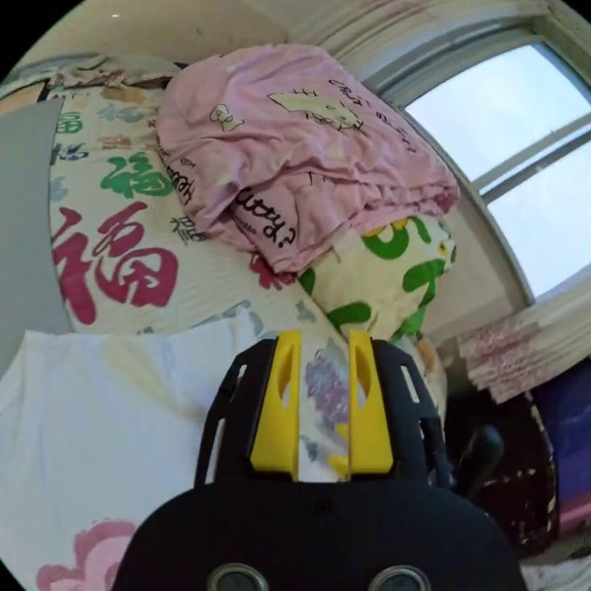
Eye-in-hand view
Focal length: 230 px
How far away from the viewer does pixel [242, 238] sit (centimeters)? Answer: ~62.6cm
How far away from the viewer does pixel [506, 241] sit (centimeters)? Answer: ~107.1cm
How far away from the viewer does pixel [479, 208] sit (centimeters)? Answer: ~113.5cm
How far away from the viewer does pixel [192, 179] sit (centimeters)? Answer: ~53.2cm
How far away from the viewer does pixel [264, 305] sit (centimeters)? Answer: ~57.6cm
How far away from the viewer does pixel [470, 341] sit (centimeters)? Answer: ~110.4cm
